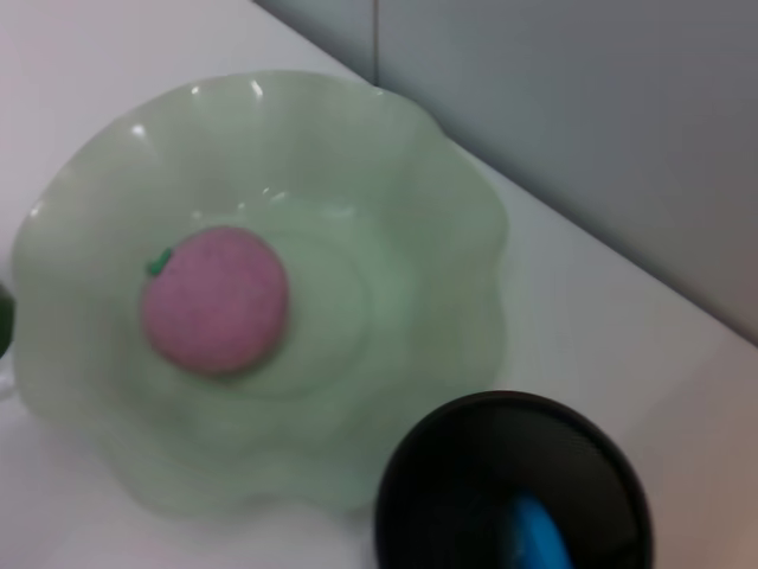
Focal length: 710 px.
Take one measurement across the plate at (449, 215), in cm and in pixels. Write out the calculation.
True size ≈ 20.5 cm
Edge pixels: (16, 295), (499, 288)
Size in pixels = √((499 - 16)² + (295 - 288)²) = 483 px
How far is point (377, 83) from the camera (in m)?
0.445
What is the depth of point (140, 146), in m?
0.350
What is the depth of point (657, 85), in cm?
30.0
